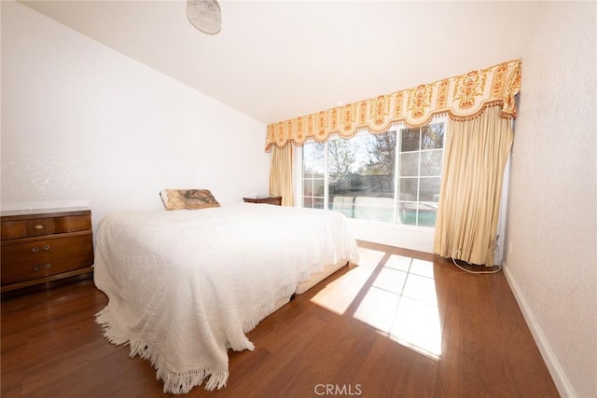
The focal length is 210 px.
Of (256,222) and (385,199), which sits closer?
(256,222)

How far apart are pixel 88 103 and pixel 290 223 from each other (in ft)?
8.44

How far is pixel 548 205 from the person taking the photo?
1.26m

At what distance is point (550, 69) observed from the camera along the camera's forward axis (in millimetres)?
1372

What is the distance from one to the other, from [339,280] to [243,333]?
1.09 meters

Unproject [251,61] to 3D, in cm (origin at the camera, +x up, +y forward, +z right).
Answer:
(160, 238, -54)

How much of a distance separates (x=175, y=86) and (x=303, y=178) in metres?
2.45

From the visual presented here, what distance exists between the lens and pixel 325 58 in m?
2.22

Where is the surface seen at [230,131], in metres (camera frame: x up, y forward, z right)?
(1.15, 3.53, -1.16)

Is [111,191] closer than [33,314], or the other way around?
[33,314]

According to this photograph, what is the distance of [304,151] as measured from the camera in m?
4.01

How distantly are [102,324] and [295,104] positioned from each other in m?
3.26

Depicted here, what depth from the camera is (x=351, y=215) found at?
11.8ft

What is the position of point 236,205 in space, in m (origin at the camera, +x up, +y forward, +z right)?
(-0.09, 2.83, -0.85)

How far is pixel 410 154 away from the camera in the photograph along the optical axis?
289 cm

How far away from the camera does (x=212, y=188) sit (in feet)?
10.8

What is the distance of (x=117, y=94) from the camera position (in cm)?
240

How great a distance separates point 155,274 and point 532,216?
2.48 metres

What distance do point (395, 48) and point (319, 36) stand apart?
75 centimetres

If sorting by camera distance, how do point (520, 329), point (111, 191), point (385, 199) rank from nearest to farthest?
point (520, 329)
point (111, 191)
point (385, 199)

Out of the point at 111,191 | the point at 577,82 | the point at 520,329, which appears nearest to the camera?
the point at 577,82

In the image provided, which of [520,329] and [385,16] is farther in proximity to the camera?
[385,16]

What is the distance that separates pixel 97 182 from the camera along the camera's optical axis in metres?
2.29
